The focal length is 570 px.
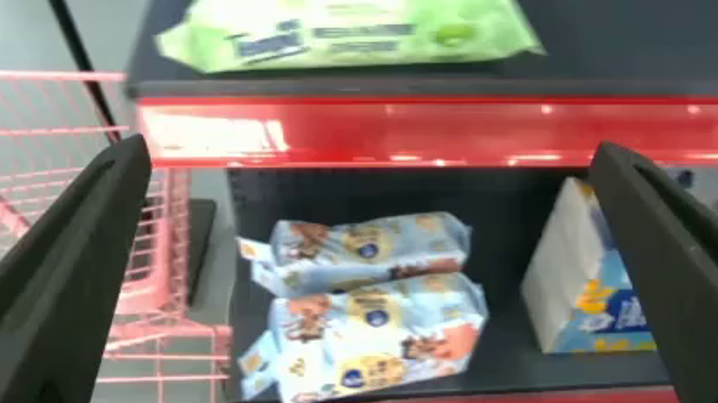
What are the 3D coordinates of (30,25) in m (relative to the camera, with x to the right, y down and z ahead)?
(-1.226, -0.659, 2.061)

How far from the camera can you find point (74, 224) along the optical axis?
0.324 ft

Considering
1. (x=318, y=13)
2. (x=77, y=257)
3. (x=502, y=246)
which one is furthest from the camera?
(x=502, y=246)

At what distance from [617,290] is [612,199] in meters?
0.518

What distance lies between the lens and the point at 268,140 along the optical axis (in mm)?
318

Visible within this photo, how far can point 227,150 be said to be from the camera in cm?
31.7

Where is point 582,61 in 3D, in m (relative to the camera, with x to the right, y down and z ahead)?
(0.132, -0.083, 0.343)

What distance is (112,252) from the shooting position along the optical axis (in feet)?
0.345

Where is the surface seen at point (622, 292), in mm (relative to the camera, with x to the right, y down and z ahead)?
(264, 91, 592)

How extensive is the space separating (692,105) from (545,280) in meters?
0.373

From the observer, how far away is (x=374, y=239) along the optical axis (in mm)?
666

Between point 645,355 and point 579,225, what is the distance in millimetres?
227

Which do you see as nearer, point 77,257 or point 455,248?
point 77,257

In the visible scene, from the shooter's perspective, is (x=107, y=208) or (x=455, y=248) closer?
(x=107, y=208)

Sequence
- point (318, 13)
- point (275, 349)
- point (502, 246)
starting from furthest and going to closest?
1. point (502, 246)
2. point (275, 349)
3. point (318, 13)

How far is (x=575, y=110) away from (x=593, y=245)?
271 mm

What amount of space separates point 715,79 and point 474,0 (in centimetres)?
15.7

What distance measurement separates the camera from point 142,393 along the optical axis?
1148 millimetres

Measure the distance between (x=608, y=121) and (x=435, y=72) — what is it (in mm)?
100

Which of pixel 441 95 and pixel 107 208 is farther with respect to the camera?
pixel 441 95

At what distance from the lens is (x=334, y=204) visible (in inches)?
32.54

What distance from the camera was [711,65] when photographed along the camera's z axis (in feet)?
1.149

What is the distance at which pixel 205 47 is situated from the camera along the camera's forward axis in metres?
0.305
